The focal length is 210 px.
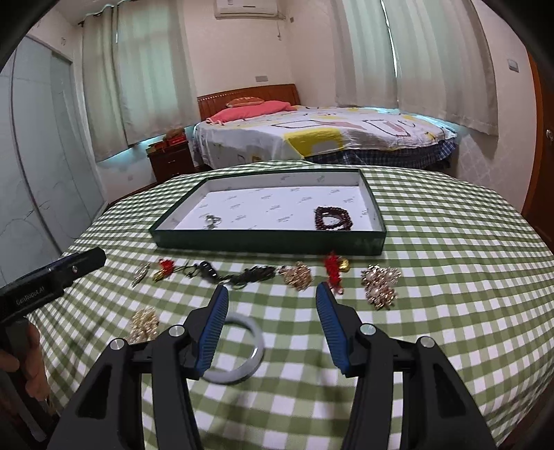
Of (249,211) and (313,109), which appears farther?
(313,109)

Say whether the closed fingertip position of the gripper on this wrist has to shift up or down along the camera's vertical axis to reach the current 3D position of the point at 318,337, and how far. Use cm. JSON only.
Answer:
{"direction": "down", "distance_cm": 4.8}

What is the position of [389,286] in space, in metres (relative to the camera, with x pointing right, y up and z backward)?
(0.121, -0.050, -0.189)

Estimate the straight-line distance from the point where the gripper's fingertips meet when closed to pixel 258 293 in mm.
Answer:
88

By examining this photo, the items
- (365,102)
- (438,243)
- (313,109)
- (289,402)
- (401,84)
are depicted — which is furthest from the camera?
(313,109)

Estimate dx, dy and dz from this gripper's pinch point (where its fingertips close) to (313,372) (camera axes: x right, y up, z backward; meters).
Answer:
(0.031, -0.067, -0.007)

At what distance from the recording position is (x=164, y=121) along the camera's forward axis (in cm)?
194.9

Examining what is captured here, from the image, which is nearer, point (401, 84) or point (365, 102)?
point (401, 84)

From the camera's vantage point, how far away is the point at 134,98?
1615 mm

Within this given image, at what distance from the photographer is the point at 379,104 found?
1422 mm

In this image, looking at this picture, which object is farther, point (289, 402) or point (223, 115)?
point (223, 115)

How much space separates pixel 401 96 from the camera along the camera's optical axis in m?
1.208

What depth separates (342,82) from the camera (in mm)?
1667

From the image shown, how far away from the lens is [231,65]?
6.554ft

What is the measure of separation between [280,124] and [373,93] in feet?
4.306

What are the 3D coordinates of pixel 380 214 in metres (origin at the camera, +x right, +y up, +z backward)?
(0.134, 0.029, -0.235)

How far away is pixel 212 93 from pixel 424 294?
279.0 centimetres

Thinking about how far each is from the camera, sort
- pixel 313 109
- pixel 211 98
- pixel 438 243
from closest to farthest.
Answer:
1. pixel 438 243
2. pixel 313 109
3. pixel 211 98

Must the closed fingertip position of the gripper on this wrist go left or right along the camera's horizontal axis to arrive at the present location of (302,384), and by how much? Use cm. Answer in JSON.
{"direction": "right", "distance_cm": 2.2}

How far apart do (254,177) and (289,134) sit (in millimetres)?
283

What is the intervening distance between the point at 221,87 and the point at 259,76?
0.547 meters

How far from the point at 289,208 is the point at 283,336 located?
22.2cm

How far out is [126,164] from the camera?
200.4 cm

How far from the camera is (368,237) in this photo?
0.704 feet

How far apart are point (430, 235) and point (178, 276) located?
1.145ft

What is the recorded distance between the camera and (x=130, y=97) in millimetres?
1569

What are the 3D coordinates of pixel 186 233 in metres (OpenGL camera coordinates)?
(-0.114, 0.005, -0.272)
